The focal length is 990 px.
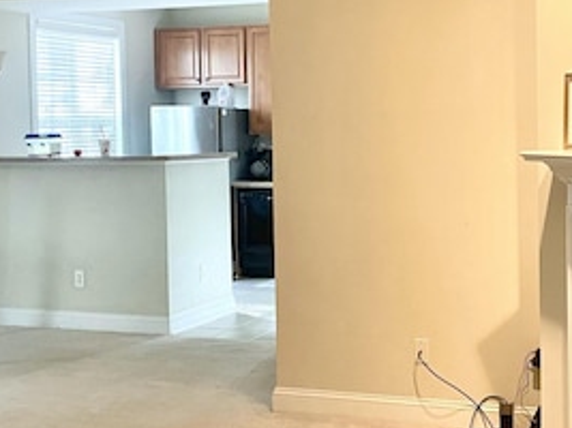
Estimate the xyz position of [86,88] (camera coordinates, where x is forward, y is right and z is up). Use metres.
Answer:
(8.79, -1.70, 1.09)

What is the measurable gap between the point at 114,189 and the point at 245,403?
7.73ft

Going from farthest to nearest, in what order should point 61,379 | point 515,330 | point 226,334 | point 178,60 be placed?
point 178,60 → point 226,334 → point 61,379 → point 515,330

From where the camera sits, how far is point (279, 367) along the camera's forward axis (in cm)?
478

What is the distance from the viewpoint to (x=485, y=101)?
4197 mm

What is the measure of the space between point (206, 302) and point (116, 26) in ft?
10.7

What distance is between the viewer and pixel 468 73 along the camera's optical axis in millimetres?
4226

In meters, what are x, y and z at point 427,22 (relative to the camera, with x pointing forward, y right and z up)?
(4.28, 0.62, 0.84)

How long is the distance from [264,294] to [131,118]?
234 cm

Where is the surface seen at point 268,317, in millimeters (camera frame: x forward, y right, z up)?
(7074, -111, -731)

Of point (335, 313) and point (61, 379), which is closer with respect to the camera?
point (335, 313)

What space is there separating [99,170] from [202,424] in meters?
2.70

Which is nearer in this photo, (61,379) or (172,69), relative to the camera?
(61,379)

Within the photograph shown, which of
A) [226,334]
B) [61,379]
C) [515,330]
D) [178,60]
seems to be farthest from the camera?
[178,60]

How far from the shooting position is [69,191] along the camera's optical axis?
22.8 feet

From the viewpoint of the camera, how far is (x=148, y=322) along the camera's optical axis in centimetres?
673

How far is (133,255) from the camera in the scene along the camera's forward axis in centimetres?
676

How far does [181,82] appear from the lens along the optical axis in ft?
31.1

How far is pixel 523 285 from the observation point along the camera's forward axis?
421 cm

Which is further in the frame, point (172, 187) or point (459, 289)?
point (172, 187)

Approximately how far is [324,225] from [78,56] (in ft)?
15.5

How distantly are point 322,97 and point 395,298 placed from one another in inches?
38.6

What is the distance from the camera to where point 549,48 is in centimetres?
353
